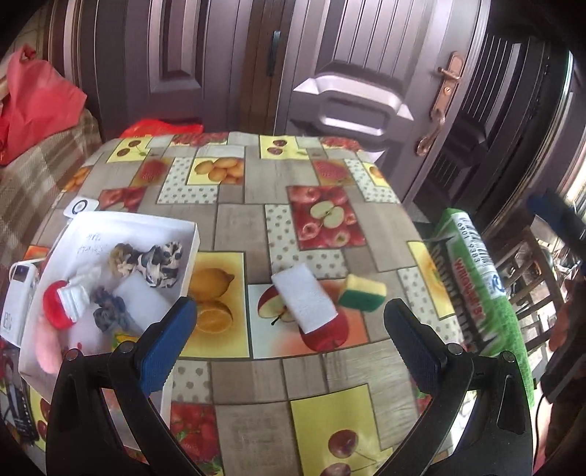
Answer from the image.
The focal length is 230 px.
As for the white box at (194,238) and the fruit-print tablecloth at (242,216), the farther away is the fruit-print tablecloth.
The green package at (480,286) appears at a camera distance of 40.3 centimeters.
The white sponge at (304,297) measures 5.1 centimeters across.
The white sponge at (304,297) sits 27.6 centimeters from the camera.
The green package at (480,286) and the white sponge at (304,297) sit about 47.7 centimeters from each other.
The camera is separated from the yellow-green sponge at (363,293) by 27.3 centimeters.
